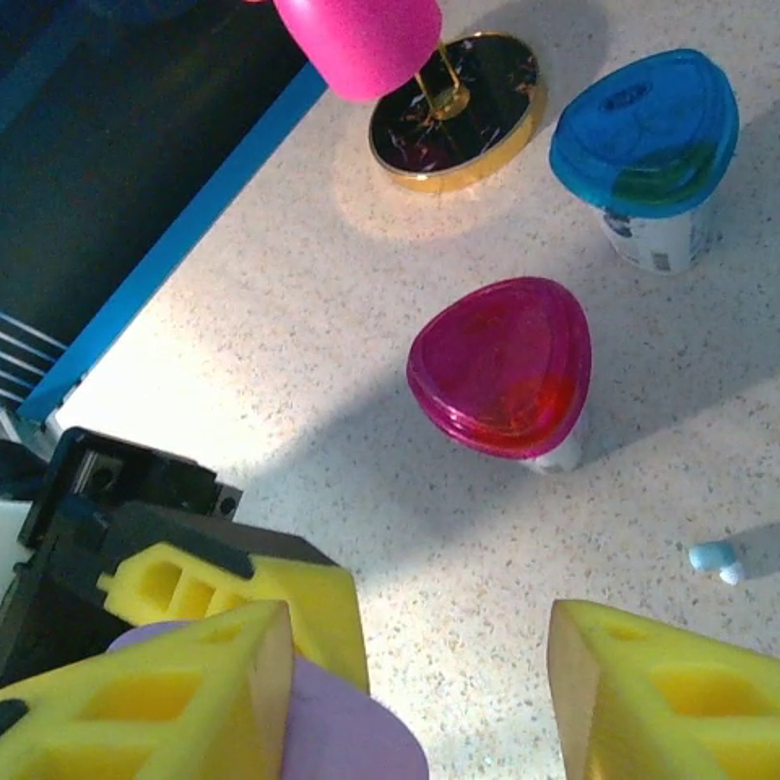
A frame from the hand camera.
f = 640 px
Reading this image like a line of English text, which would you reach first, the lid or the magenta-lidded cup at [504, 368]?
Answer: the lid
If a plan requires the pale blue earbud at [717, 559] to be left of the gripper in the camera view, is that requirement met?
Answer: no
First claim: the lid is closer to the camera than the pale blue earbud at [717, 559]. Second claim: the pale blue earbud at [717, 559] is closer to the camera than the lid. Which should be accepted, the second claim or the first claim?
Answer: the first claim
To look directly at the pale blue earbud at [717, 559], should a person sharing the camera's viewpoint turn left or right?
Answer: right
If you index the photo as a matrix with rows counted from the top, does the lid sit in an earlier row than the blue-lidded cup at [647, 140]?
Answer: no
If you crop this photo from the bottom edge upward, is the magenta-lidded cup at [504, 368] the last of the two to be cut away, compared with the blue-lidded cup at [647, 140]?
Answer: no
